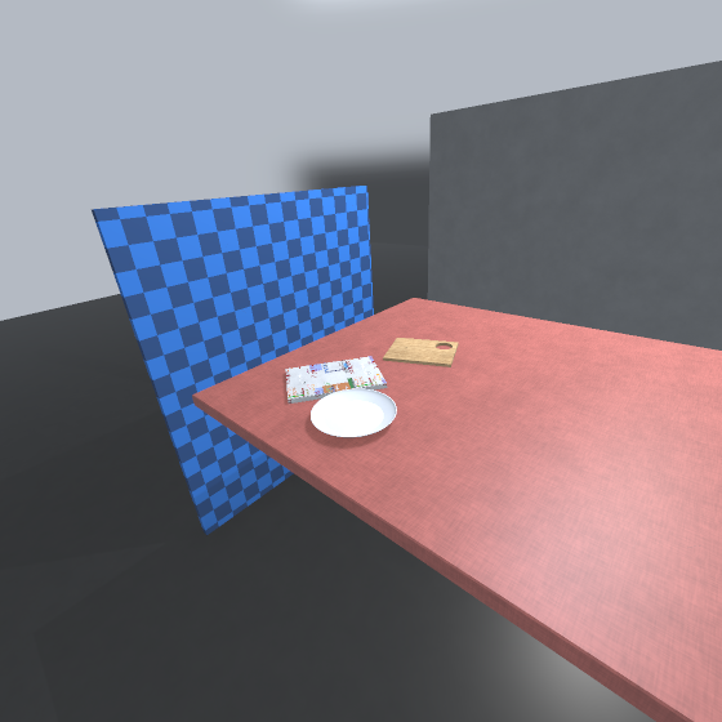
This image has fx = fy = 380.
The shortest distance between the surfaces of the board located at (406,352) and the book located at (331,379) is 27 millimeters.
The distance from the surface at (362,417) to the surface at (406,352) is 295 millimeters.
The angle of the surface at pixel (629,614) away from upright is 90 degrees.
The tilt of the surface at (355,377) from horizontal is 0 degrees.
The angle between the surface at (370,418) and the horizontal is 0 degrees.
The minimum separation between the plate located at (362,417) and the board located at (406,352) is 174 millimeters.
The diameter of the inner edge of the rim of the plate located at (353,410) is 161 millimeters.
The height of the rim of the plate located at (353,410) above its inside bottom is 13 millimeters.
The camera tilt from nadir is 64 degrees.
